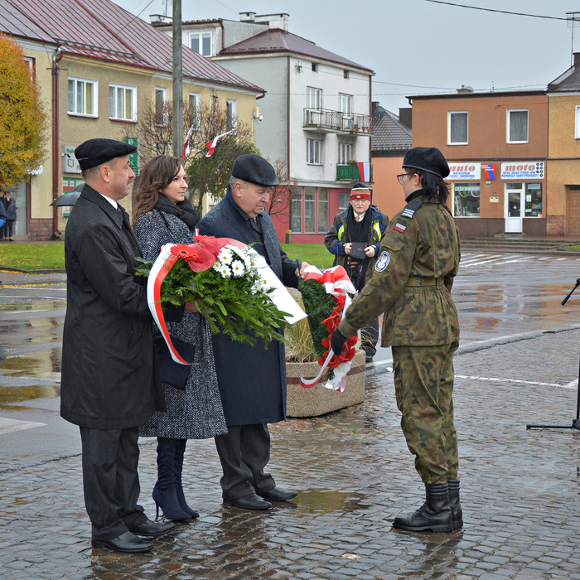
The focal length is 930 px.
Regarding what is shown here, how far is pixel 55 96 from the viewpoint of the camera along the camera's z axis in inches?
1447

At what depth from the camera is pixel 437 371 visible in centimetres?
507

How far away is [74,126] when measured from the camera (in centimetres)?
3788

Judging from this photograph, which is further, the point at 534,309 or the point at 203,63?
the point at 203,63

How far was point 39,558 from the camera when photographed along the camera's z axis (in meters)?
4.56

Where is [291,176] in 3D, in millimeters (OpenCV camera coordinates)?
(71, -6471, 53438)

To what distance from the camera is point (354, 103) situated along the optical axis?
5944 centimetres

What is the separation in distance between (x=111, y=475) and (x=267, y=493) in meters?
1.22

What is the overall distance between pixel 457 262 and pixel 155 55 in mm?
39791

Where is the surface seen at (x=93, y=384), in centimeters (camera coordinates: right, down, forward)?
(-96, 46, 454)

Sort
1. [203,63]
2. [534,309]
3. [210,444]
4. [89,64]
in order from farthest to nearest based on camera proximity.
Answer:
[203,63] → [89,64] → [534,309] → [210,444]

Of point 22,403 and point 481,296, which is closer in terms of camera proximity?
point 22,403

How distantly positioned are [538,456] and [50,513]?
3.41 meters

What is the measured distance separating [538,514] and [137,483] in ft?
7.40

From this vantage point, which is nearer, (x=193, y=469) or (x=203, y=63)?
(x=193, y=469)

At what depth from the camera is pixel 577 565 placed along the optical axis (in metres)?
4.47

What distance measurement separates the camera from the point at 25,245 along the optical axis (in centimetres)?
3225

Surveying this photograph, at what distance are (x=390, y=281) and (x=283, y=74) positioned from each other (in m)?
49.5

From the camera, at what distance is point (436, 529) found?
4.99 metres

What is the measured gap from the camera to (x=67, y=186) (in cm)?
3725

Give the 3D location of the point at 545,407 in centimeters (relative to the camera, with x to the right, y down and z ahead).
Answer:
(231, 106, 844)

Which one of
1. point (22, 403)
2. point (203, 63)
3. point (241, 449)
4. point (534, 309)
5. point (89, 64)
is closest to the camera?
point (241, 449)

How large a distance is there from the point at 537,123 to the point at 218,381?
4887cm
